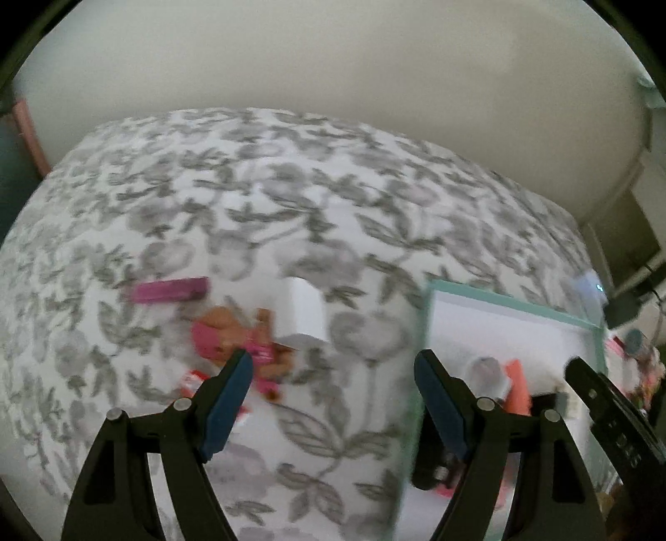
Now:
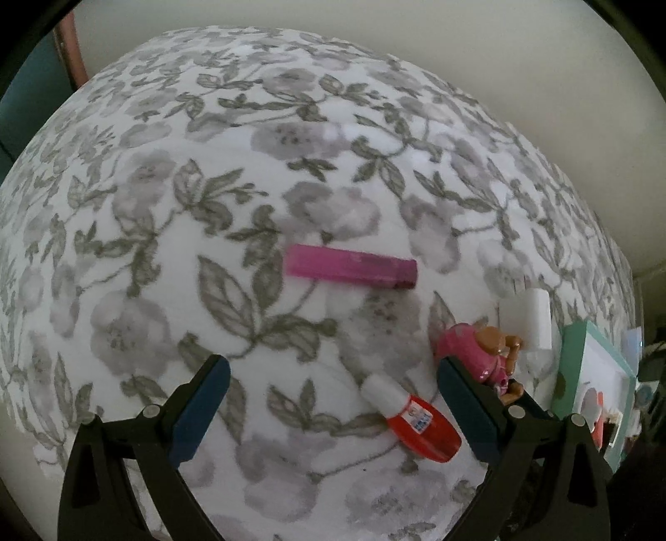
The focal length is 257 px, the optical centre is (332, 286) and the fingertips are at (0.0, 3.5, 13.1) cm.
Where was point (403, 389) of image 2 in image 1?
[189, 366]
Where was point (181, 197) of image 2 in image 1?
[94, 268]
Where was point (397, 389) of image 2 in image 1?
[183, 364]
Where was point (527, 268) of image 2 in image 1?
[344, 252]
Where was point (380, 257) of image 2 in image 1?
[182, 281]
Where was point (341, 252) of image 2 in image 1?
[162, 283]
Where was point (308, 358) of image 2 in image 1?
[145, 351]
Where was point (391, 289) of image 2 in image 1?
[191, 300]
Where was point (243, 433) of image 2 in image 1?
[118, 401]
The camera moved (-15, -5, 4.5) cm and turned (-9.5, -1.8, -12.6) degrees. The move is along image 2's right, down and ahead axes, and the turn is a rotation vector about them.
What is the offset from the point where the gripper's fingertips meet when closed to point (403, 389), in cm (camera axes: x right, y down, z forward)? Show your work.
Match in image 1: (189, 366)
Lens distortion: too large to triangulate
Estimated depth ≈ 13.1 cm
Right of the camera ≈ 4.0 cm
Down from the camera ≈ 5.7 cm
Offset = (right, down, depth) − fingertips = (4.0, 5.7, 13.1) − (0.0, 3.5, 13.1) = (4.0, 2.2, 0.0) cm
Between the fingers? no
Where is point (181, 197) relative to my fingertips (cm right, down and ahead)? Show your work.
Match in image 1: (94, 268)
Lens distortion: too large to triangulate
Estimated depth ≈ 15.4 cm
Right of the camera ≈ -10.9 cm
Down from the camera ≈ -6.4 cm
Offset = (right, down, depth) − fingertips = (-10.9, -6.4, 15.4) − (0.0, 3.5, 13.1) = (-10.9, -9.9, 2.3) cm
Between the fingers? no
